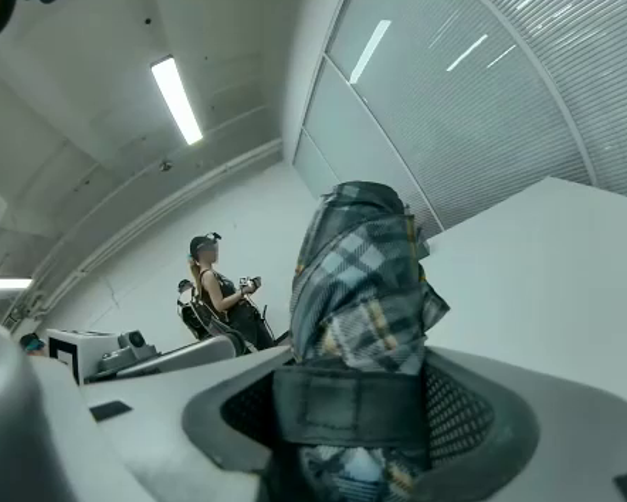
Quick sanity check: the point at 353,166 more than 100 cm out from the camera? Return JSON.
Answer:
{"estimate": true}
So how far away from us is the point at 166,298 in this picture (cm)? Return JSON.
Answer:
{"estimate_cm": 281.9}
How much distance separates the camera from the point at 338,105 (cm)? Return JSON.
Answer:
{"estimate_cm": 153.5}
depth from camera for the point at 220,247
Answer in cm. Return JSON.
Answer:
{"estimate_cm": 293.1}
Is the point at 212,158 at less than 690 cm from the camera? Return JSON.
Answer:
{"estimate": true}
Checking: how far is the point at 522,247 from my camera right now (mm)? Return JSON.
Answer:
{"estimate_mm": 402}
